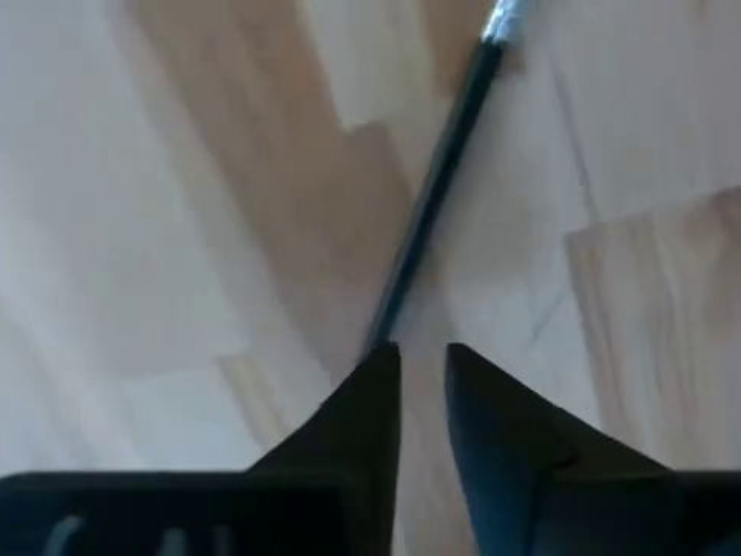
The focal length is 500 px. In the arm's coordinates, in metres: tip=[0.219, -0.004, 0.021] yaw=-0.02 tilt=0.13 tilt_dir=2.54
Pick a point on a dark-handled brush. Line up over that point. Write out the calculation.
Dark-handled brush: pixel (434, 176)
Where the gripper would land: (431, 329)
Offset right in the image: about 0.000 m
Offset up in the image: about 0.040 m
Image right, in the arm's axes = (cos(yaw), sin(yaw)) = (cos(-0.02), sin(-0.02)) = (1.000, -0.020)
Image up, in the arm's axes = (-sin(yaw), cos(yaw)) = (0.020, 1.000)
Move = offset right * image right + offset up * image up = 0.000 * (1.000, -0.020) + 0.040 * (0.020, 1.000) = (0.001, 0.040) m
New position = tip + move = (0.219, -0.004) + (0.001, 0.040) = (0.220, 0.036) m
Distance to move = sqrt(0.001^2 + 0.040^2) = 0.040 m
Lined up before the move (within 0.02 m)? 0.040 >= 0.02, so no
